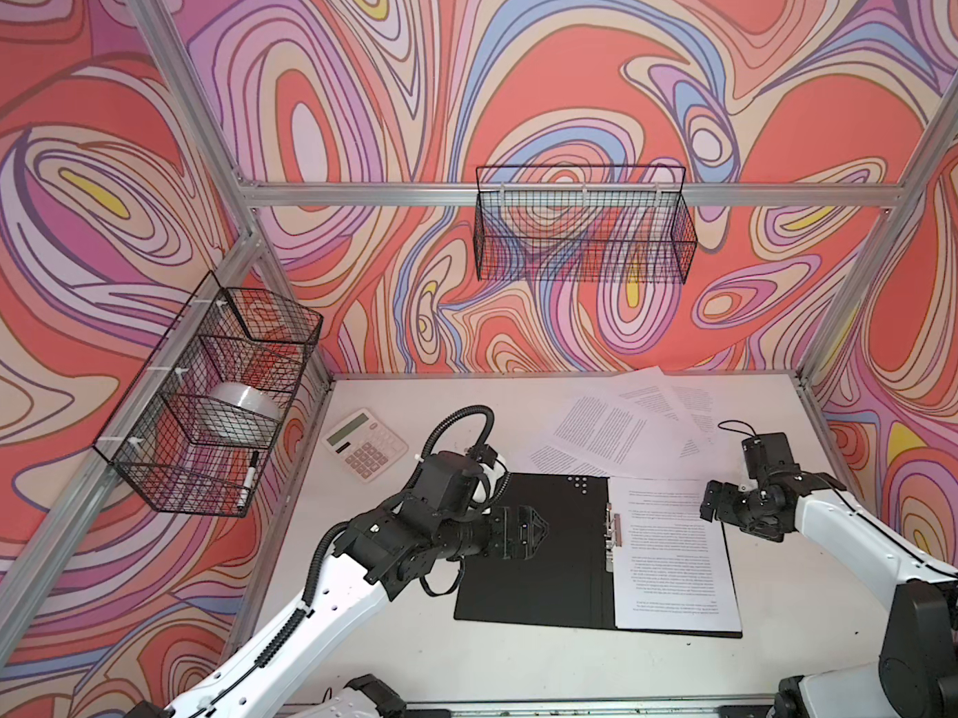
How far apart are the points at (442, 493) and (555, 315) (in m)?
0.711
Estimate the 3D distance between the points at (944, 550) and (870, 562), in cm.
48.0
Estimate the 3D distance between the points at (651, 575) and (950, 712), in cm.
50.4
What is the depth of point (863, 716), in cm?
54.7
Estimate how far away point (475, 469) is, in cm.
57.5
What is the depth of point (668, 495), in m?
1.020
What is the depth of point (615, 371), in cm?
127.8
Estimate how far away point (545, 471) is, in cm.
105.7
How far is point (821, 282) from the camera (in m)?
1.103
